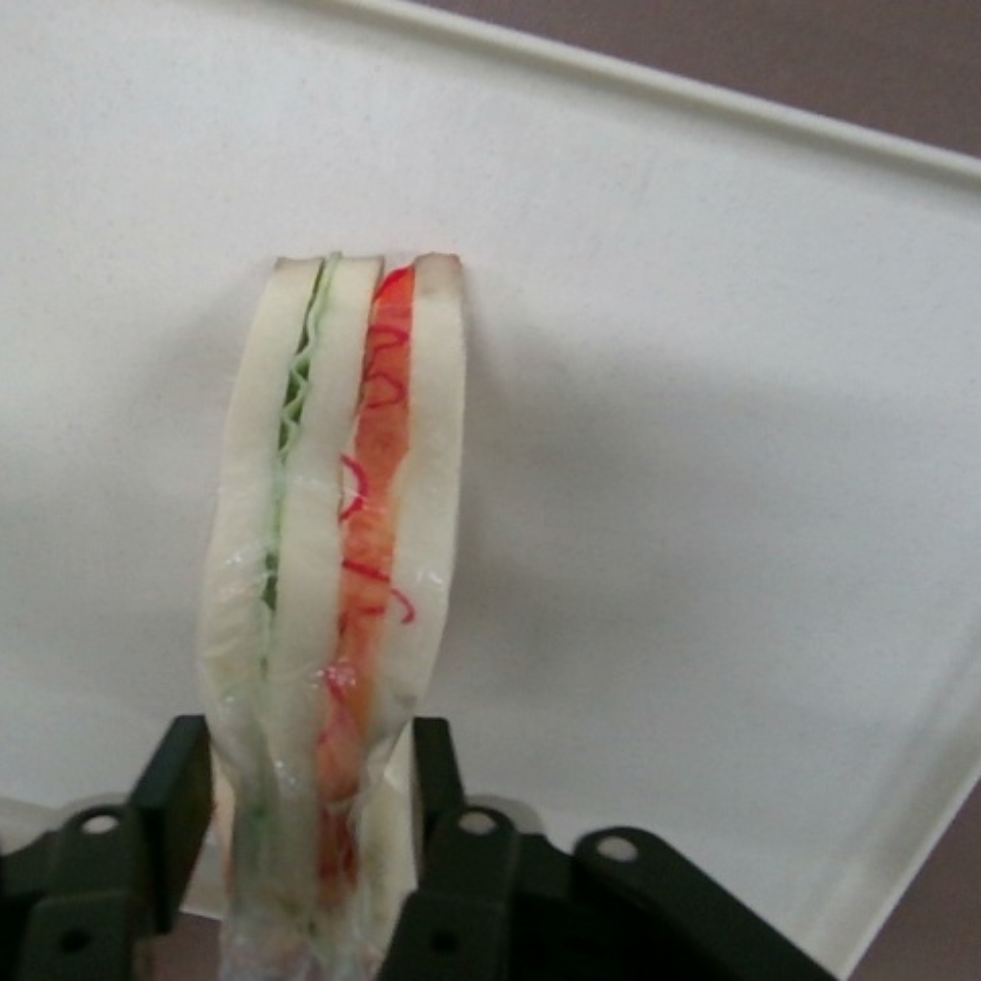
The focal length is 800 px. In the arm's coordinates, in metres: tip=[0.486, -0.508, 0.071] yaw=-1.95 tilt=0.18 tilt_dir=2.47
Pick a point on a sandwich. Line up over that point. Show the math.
Sandwich: pixel (340, 591)
Going straight down, the gripper lands at: (314, 755)
Offset right in the picture ~ 0.006 m
Offset up in the picture ~ 0.039 m
Picture right, in the arm's axes = (cos(yaw), sin(yaw)) = (cos(-1.95), sin(-1.95)) = (-0.370, -0.929)
Picture up, in the arm's axes = (-sin(yaw), cos(yaw)) = (0.929, -0.370)
Move = offset right * picture right + offset up * picture up = 0.006 * (-0.370, -0.929) + 0.039 * (0.929, -0.370) = (0.034, -0.020) m
Goal = tip + move = (0.486, -0.508) + (0.034, -0.020) = (0.520, -0.528) m
Length of the move = sqrt(0.034**2 + (-0.020)**2) = 0.039 m
Lined up already (within 0.02 m)? 0.039 >= 0.02, so no
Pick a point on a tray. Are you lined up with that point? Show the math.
Tray: pixel (736, 532)
Going straight down, the gripper lands at: (314, 755)
Offset right in the picture ~ 0.108 m
Offset up in the picture ~ 0.024 m
Picture right, in the arm's axes = (cos(yaw), sin(yaw)) = (cos(-1.95), sin(-1.95)) = (-0.370, -0.929)
Picture up, in the arm's axes = (-sin(yaw), cos(yaw)) = (0.929, -0.370)
Move = offset right * picture right + offset up * picture up = 0.108 * (-0.370, -0.929) + 0.024 * (0.929, -0.370) = (-0.018, -0.109) m
Goal = tip + move = (0.486, -0.508) + (-0.018, -0.109) = (0.468, -0.617) m
Length of the move = sqrt((-0.018)**2 + (-0.109)**2) = 0.110 m
Lined up (within 0.02 m)? 0.110 >= 0.02, so no
